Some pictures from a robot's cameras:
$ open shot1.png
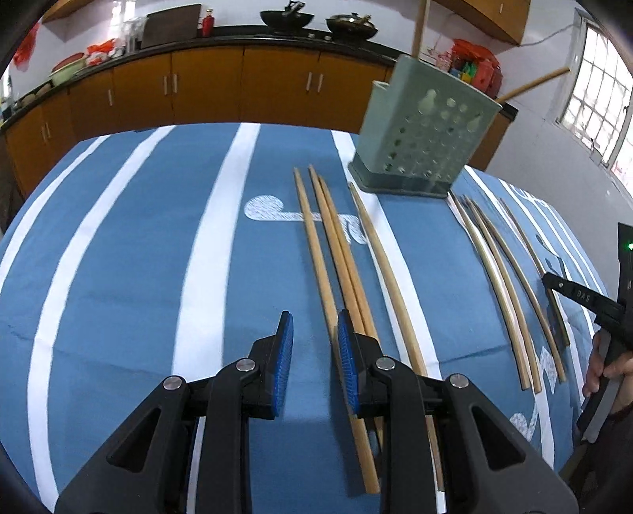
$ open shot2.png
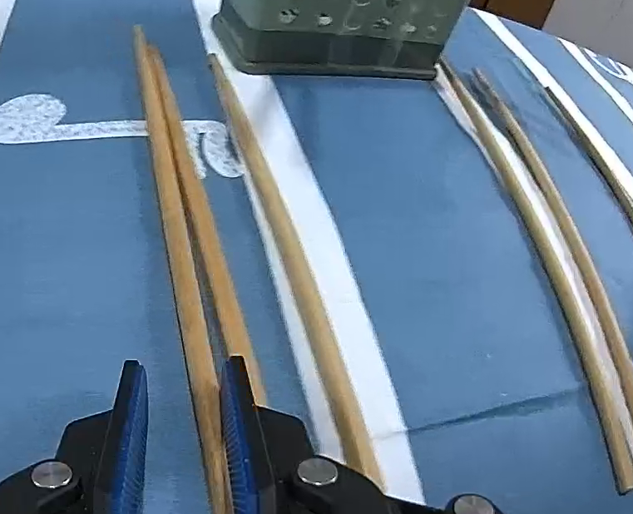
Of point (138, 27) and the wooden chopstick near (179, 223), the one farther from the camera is point (138, 27).
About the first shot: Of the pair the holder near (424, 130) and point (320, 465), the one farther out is the holder near (424, 130).
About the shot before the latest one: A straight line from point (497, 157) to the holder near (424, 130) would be 79.0 inches long.
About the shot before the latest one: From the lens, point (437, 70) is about 5.3 inches away.
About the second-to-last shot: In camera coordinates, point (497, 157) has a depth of 57.7 inches.
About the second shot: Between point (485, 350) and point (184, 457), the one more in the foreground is point (184, 457).
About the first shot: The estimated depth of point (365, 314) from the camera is 5.6 inches.
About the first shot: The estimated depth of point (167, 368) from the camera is 4.0 inches.
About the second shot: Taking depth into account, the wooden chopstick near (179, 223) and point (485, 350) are 4.4 inches apart.
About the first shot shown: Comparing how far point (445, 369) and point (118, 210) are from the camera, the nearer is point (445, 369).
